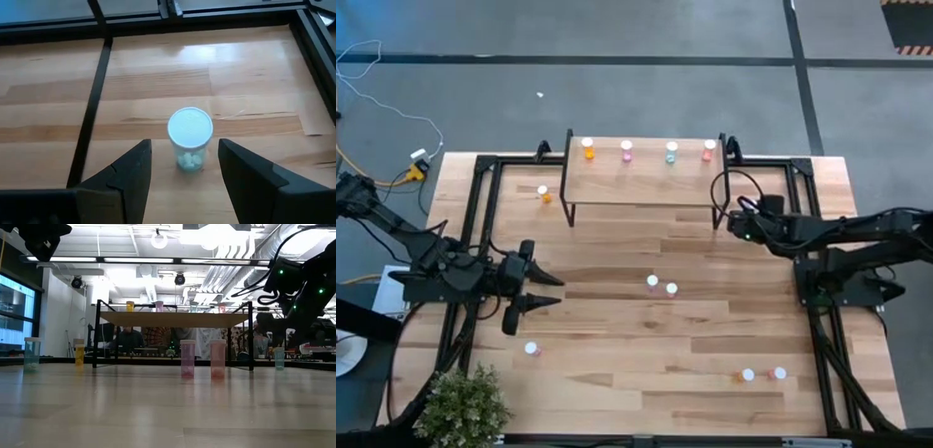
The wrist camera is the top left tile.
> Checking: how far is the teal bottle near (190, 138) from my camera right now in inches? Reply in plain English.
Estimated at 4.5 in.
